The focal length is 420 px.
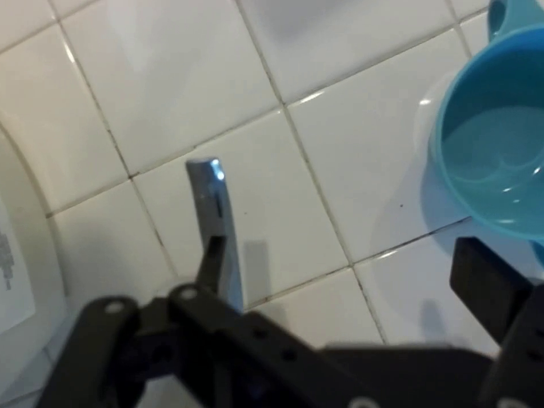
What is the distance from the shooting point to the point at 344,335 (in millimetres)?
276

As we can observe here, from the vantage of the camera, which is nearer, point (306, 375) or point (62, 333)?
point (306, 375)

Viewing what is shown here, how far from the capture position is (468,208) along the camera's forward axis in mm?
199

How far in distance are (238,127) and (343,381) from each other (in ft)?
0.698

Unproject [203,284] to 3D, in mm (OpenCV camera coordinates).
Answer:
(-20, 24, 124)

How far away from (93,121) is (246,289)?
0.497ft

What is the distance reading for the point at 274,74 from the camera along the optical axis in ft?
0.862

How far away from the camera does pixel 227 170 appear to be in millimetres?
272

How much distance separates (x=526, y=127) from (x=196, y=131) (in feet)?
0.652

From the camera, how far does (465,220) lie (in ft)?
0.857

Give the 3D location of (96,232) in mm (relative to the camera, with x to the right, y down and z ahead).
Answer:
(-120, 20, 285)

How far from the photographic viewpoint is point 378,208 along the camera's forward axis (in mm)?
266

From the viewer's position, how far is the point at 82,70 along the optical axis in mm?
274

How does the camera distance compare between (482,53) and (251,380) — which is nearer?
(251,380)

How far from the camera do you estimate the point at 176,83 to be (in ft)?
0.882

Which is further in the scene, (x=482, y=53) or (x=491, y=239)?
(x=491, y=239)

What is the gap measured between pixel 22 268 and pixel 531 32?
286 mm

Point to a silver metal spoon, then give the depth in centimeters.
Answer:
(212, 206), 18.2 centimeters
